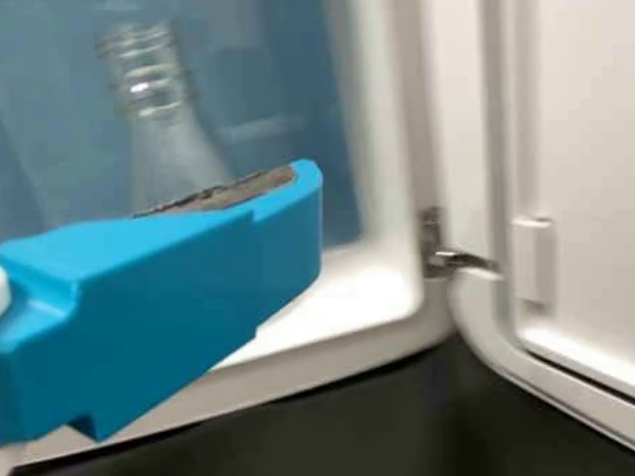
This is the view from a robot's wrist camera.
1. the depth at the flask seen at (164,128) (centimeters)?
about 42.8 cm
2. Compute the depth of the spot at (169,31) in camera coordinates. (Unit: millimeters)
about 404 mm
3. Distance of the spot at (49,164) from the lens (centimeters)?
about 42.4 cm
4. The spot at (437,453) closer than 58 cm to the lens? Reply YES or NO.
YES
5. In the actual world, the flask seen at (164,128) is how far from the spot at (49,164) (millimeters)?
about 82 mm
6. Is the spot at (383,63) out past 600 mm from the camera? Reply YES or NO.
NO
